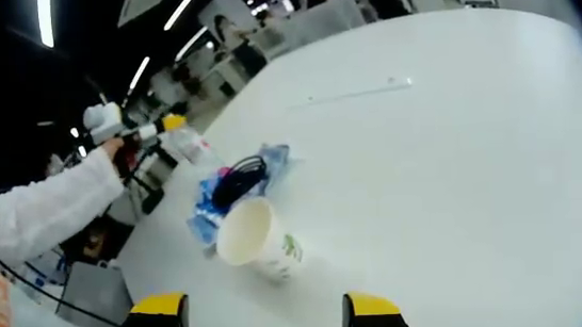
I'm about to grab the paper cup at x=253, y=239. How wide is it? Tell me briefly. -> Just about 52 millimetres.
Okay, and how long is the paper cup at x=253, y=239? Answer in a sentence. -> It comes to about 90 millimetres.
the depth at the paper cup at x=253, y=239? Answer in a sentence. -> The paper cup at x=253, y=239 sits about 222 millimetres away.
